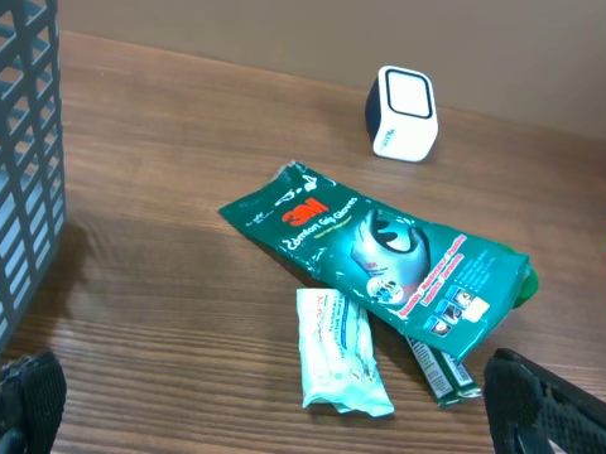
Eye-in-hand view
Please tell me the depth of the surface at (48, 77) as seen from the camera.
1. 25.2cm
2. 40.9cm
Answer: 1
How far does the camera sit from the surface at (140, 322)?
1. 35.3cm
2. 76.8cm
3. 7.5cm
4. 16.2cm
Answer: 1
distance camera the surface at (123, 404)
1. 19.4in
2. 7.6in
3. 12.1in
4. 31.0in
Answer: 3
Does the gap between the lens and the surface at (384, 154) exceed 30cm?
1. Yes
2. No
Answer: 1
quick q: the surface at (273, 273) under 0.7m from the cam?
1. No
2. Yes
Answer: 2
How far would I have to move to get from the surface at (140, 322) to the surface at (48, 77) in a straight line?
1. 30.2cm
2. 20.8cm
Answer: 2
